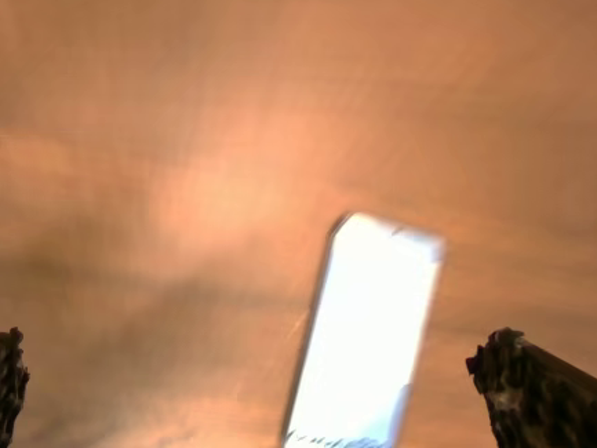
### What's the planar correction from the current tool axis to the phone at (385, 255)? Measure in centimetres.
It's 10.5 cm right and 10.3 cm down.

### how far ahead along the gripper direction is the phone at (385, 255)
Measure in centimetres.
19.9 cm or so.

